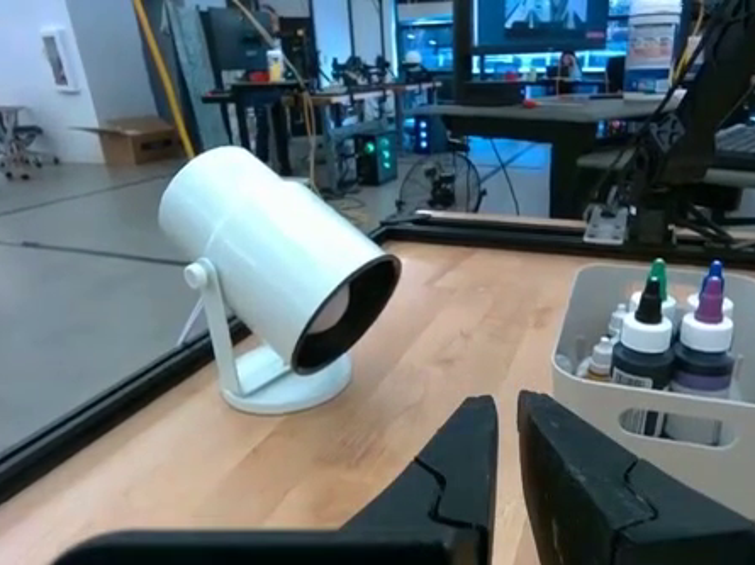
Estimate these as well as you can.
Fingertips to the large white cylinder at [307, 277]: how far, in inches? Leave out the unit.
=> 11
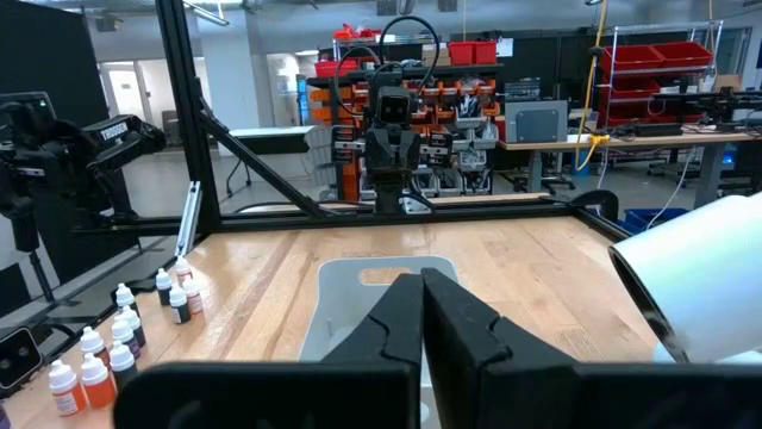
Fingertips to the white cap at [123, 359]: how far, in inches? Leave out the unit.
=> 14
